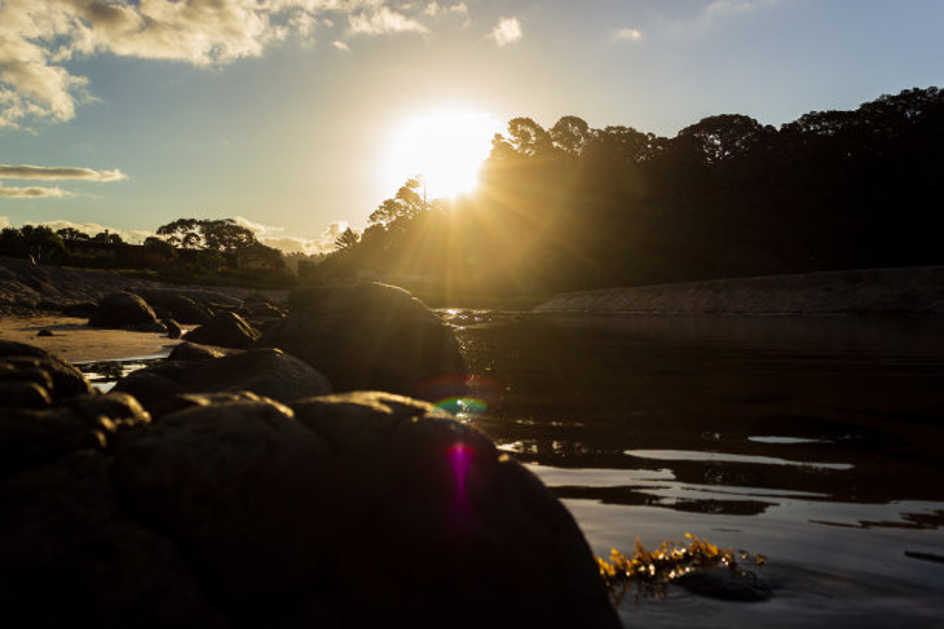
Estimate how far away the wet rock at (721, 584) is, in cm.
235.6
